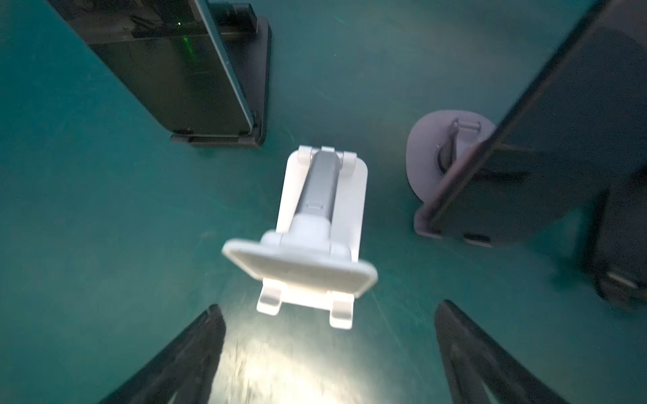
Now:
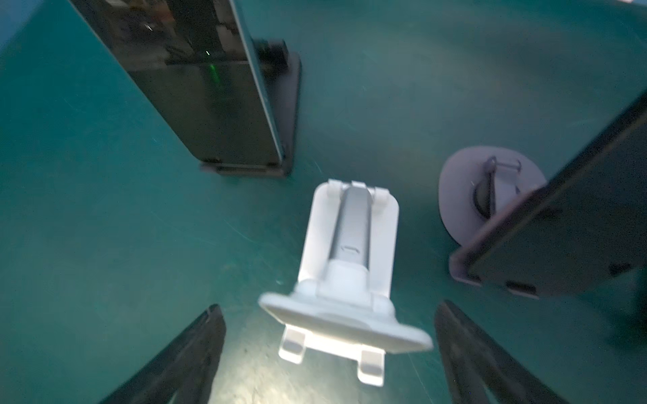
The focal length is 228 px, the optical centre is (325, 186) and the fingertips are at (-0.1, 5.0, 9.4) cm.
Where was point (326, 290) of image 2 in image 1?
[289, 240]
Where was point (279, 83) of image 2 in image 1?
[248, 50]
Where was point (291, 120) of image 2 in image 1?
[262, 88]
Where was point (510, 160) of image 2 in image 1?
[471, 122]
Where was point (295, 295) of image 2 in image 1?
[263, 242]
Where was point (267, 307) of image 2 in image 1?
[231, 253]
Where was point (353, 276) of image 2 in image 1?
[315, 227]
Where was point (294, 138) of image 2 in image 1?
[265, 107]
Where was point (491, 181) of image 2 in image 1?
[453, 143]
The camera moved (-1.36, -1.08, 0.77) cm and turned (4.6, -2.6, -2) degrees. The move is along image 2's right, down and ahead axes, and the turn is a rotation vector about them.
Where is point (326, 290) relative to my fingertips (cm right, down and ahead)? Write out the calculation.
Match in image 1: (289, 240)
Lens distortion: small
Corrected for the turn = (289, 240) rotated by (-4.6, 2.6, 2) degrees = (297, 258)
Parallax in y = 258 - 290 = -32 px
Pixels from centre = 258 - 186 = 72 px
Depth = (focal length * move down - pixels from centre * move ahead) / parallax = (228 * (-1.08) - 72 * 0.77) / (-32) = (-246.24 - 55.44) / (-32) = -301.68 / (-32) = 9.4 cm
Right of the camera ≈ 0.0 cm
Down from the camera ≈ 4.1 cm
From the fingertips = (right, down, depth) - fingertips = (0.0, 4.1, 9.4) - (-0.1, 5.0, 9.4) = (0.1, -0.9, 0.0) cm
If I closed now, would that point be between the fingertips? yes
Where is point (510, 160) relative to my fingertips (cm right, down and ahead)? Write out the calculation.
Match in image 1: (471, 122)
Lens distortion: small
Corrected for the turn = (471, 122) rotated by (-4.6, 2.6, 2) degrees = (485, 145)
Parallax in x = 485 - 510 = -25 px
Pixels from centre = 485 - 325 = 160 px
Depth = (focal length * move right - pixels from centre * move ahead) / parallax = (228 * (-1.36) - 160 * 0.77) / (-25) = (-310.08 - 123.2) / (-25) = -433.28 / (-25) = 17.3 cm
Right of the camera ≈ 14.0 cm
Down from the camera ≈ -1.8 cm
From the fingertips = (right, down, depth) - fingertips = (14.0, -1.8, 17.3) - (-0.1, 5.0, 9.4) = (14.1, -6.8, 7.9) cm
If I closed now, would that point be between the fingertips? no
